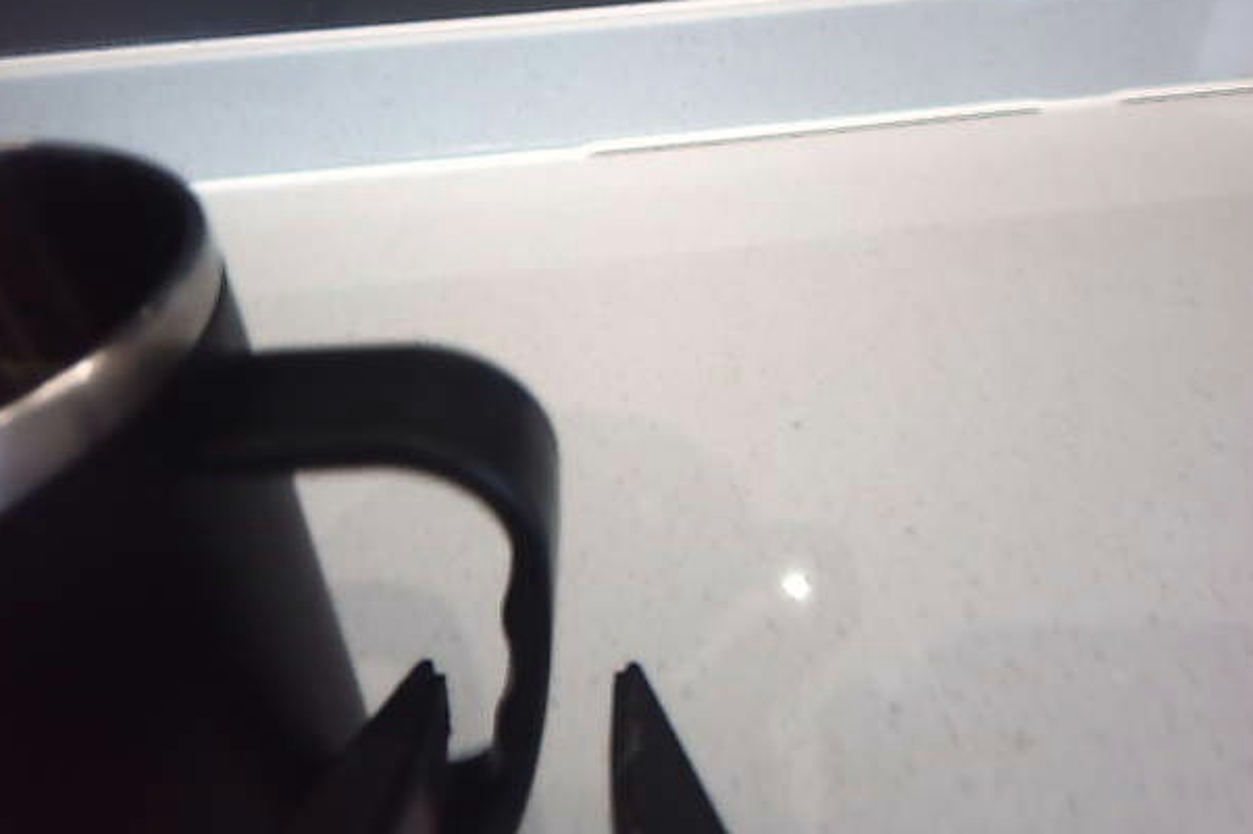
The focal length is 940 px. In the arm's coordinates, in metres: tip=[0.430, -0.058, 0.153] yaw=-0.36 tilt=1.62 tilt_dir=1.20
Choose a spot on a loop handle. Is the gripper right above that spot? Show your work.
Loop handle: pixel (519, 479)
Where the gripper would land: (535, 700)
Gap right in the image: about 0.001 m
Gap up in the image: about -0.001 m
Image right, in the arm's axes = (cos(yaw), sin(yaw)) = (cos(-0.36), sin(-0.36)) = (0.936, -0.352)
Image up, in the arm's axes = (-sin(yaw), cos(yaw)) = (0.352, 0.936)
Move = gap right * image right + gap up * image up = 0.001 * (0.936, -0.352) + (-0.001) * (0.352, 0.936) = (0.001, -0.001) m
New position = tip + move = (0.430, -0.058) + (0.001, -0.001) = (0.431, -0.059) m
Distance to move = sqrt(0.001^2 + (-0.001)^2) = 0.001 m
Lined up (within 0.02 m)? 0.001 < 0.02, so yes
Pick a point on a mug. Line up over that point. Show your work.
Mug: pixel (90, 525)
Where the gripper would land: (535, 700)
Gap right in the image: about -0.031 m
Gap up in the image: about -0.008 m, ignoring height (the point only appears above the landing spot because of the viewpoint)
Image right, in the arm's axes = (cos(yaw), sin(yaw)) = (cos(-0.36), sin(-0.36)) = (0.936, -0.352)
Image up, in the arm's axes = (-sin(yaw), cos(yaw)) = (0.352, 0.936)
Move = gap right * image right + gap up * image up = -0.031 * (0.936, -0.352) + (-0.008) * (0.352, 0.936) = (-0.032, 0.003) m
New position = tip + move = (0.430, -0.058) + (-0.032, 0.003) = (0.398, -0.055) m
Distance to move = sqrt((-0.032)^2 + 0.003^2) = 0.032 m
Lined up before moving (within 0.02 m)? 0.032 >= 0.02, so no
